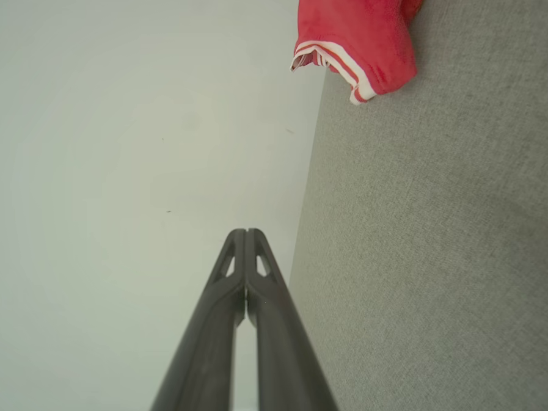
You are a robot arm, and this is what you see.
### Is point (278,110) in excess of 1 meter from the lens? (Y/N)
N

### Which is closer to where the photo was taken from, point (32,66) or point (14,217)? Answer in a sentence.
When point (32,66) and point (14,217) are compared by distance to the camera, the closer is point (32,66).

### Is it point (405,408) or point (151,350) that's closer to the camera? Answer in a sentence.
Of point (151,350) and point (405,408), the one nearer the lens is point (405,408).

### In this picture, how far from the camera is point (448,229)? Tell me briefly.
The photo places point (448,229) at a depth of 0.160 meters.

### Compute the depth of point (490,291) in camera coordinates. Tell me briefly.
From the lens, point (490,291) is about 0.138 meters away.

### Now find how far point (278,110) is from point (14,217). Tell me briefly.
Going straight from point (14,217) to point (278,110) covers 0.557 meters.

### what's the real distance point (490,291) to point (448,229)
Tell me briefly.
Going straight from point (490,291) to point (448,229) covers 0.035 meters.

